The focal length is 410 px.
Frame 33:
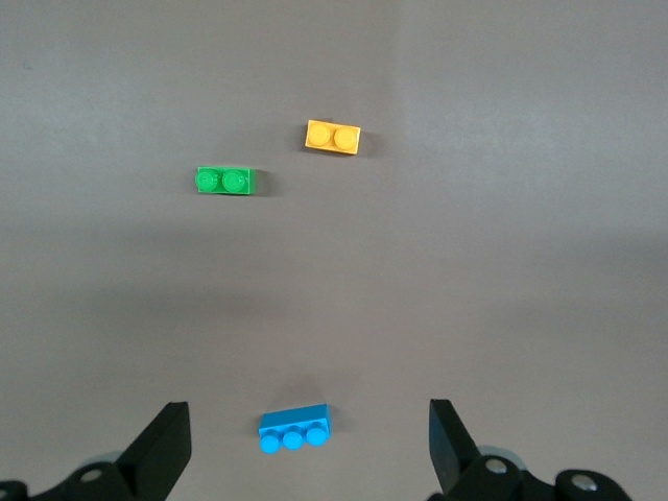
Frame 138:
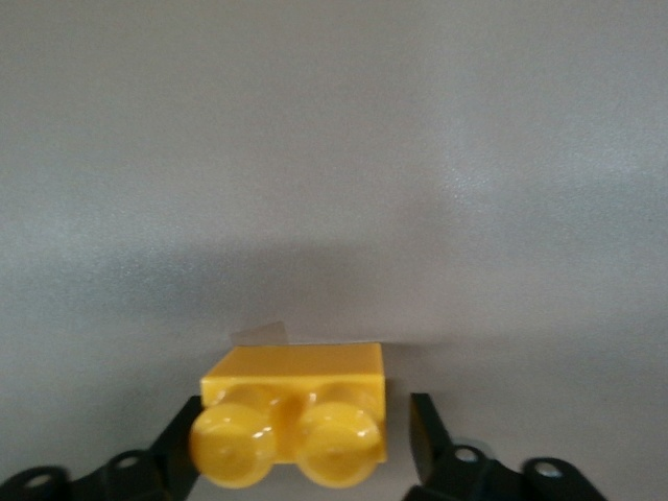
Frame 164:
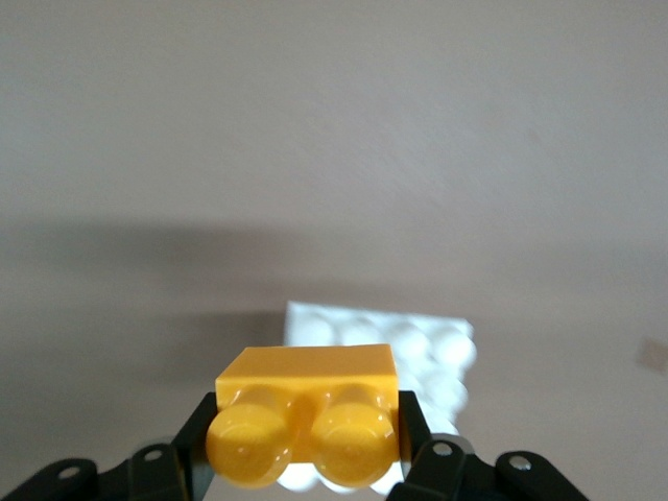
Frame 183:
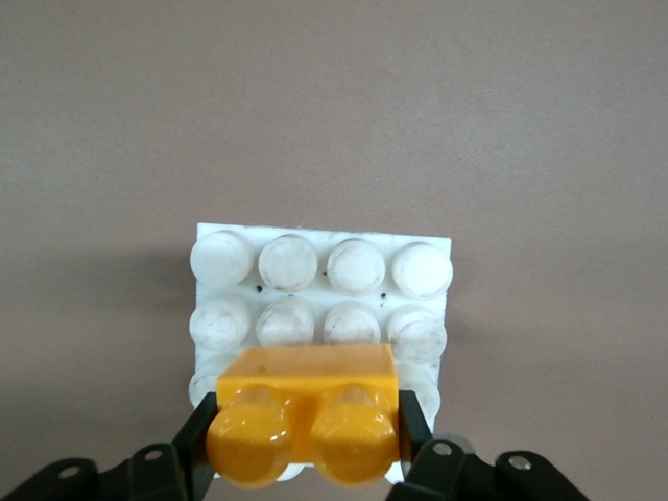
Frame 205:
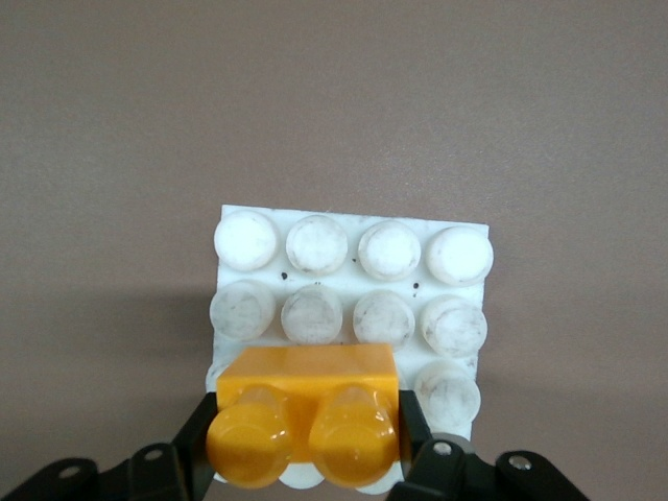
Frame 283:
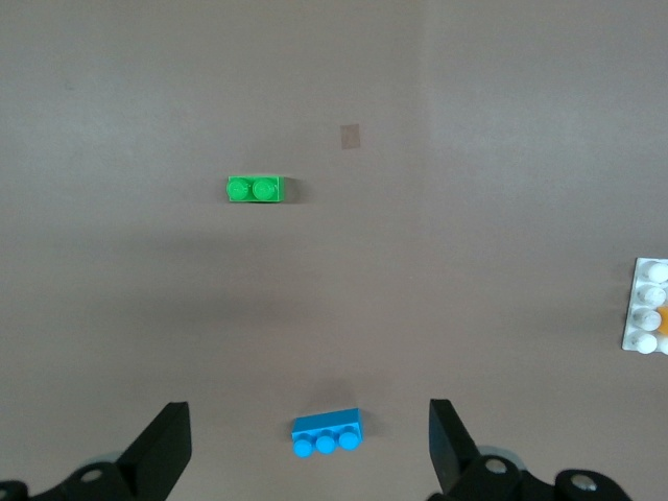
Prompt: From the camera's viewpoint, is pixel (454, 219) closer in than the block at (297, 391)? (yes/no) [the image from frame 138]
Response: no

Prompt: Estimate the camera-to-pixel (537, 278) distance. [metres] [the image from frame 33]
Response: about 0.546 m

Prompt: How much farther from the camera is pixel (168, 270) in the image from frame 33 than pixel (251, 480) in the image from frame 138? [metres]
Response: 0.418 m

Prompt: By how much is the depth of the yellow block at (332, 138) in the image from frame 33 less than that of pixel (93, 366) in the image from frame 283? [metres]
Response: 0.117 m

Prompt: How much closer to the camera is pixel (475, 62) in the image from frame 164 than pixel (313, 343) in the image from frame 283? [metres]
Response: 0.302 m

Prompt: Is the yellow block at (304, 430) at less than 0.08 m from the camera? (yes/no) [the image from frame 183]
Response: no

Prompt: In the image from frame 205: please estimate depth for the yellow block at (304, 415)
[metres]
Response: about 0.135 m

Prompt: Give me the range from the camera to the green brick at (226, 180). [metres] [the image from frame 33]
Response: about 0.475 m

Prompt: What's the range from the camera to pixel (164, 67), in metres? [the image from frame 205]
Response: about 0.195 m

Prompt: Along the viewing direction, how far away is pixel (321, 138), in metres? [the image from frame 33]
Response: about 0.469 m

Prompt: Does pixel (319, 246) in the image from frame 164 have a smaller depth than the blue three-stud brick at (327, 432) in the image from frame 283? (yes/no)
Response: yes

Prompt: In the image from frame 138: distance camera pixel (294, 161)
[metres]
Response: about 0.166 m

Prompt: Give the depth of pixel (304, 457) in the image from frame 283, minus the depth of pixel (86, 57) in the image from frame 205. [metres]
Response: 0.359 m

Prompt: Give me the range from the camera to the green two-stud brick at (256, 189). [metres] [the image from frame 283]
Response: about 0.488 m

